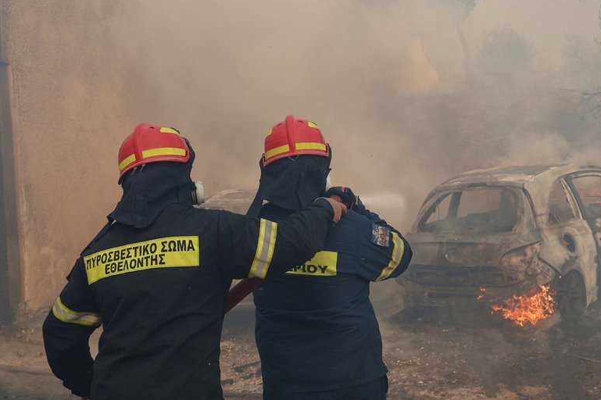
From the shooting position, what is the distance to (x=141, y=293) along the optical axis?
2125mm

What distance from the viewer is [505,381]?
194 inches

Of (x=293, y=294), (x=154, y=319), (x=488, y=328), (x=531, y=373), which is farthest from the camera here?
(x=488, y=328)

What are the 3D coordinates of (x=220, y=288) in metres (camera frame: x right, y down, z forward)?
(-0.31, 0.34, 2.25)

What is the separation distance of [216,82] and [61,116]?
499 cm

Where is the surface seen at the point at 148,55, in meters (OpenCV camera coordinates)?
(-3.41, -3.25, 13.08)

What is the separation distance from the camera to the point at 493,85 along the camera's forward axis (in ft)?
73.1

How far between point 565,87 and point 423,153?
9.23 meters

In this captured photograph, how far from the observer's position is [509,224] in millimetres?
5888

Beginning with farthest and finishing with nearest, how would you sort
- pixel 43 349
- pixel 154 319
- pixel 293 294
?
pixel 43 349, pixel 293 294, pixel 154 319

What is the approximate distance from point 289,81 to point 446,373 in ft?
36.9

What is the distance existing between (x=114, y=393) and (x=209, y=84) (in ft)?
41.9

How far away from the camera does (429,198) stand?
6.80 metres

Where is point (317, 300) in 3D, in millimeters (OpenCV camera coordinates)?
(76, 438, 2517)

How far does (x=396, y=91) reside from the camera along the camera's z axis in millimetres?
17816

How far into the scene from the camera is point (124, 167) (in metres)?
2.39

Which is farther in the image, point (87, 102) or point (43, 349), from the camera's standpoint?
point (87, 102)

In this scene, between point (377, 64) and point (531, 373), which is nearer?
point (531, 373)

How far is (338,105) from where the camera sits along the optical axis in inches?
599

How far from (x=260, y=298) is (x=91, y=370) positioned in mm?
771

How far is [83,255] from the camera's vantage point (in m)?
2.27

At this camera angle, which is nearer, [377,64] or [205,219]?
[205,219]

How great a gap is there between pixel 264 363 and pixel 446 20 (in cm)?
2644
